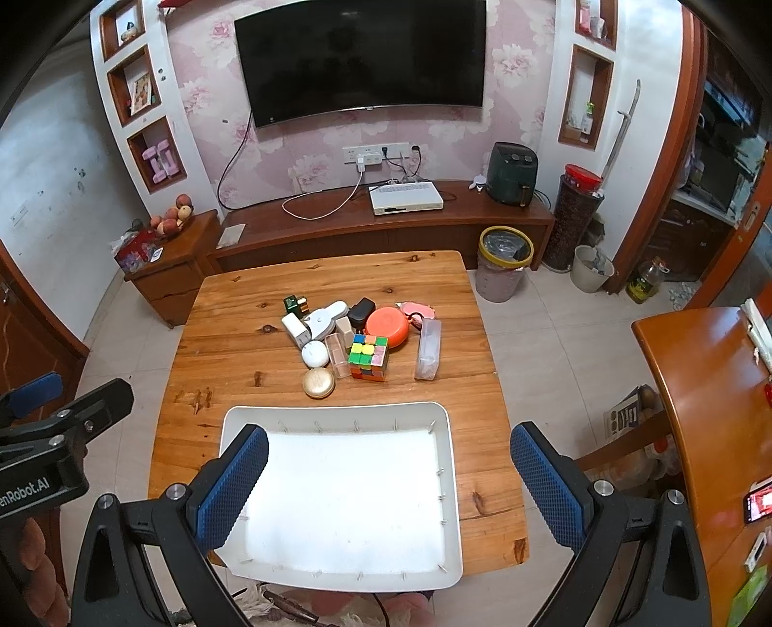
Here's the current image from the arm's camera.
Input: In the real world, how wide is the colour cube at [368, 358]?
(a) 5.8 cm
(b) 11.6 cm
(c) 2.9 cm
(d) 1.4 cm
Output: (a) 5.8 cm
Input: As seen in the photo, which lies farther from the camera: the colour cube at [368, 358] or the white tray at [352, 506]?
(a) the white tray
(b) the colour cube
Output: (b) the colour cube
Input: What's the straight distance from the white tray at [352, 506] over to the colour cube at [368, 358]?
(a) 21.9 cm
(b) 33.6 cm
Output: (a) 21.9 cm
